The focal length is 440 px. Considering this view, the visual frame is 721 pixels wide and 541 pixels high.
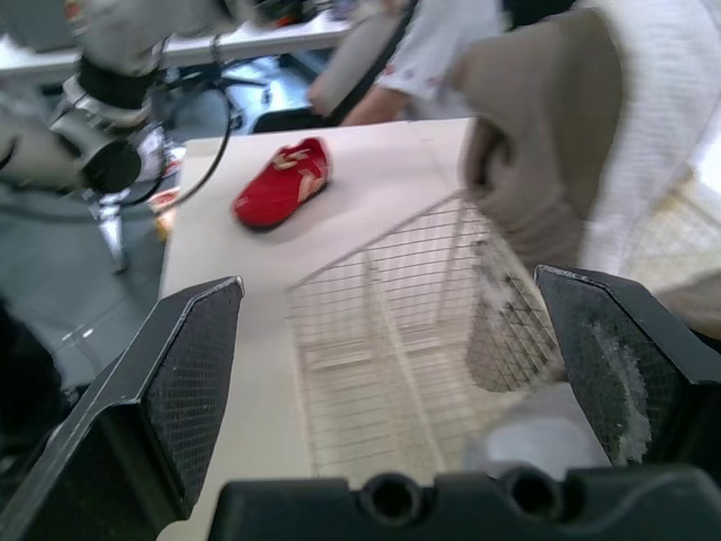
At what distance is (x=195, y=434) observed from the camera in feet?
0.24

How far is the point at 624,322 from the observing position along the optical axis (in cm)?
7.1

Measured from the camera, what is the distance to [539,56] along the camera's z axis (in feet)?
0.67

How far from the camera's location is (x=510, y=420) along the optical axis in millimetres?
169

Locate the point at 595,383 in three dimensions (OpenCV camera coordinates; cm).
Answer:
(4.3, 2.1, 7.9)

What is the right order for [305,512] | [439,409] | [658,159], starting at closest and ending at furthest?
[305,512], [658,159], [439,409]

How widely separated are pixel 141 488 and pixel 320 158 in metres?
0.56

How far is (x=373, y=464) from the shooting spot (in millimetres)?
359

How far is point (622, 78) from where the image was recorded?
19.8cm

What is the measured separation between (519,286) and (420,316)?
0.21 metres

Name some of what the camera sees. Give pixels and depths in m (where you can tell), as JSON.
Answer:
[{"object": "person", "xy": [438, 45], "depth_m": 0.868}, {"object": "large grey-brown shoe", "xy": [534, 141], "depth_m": 0.214}, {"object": "wire basket", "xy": [382, 362]}, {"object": "desk", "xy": [382, 193]}, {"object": "red shoe", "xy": [282, 182], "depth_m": 0.560}]

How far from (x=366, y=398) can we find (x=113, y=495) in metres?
0.36

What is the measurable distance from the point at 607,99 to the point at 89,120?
40.3cm

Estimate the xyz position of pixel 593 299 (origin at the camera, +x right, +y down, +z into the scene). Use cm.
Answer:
(4.3, 0.5, 8.0)

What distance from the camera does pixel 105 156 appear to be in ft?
1.30

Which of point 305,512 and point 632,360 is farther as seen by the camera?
point 632,360

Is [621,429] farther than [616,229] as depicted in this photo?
No

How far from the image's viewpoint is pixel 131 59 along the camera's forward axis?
13.75 inches
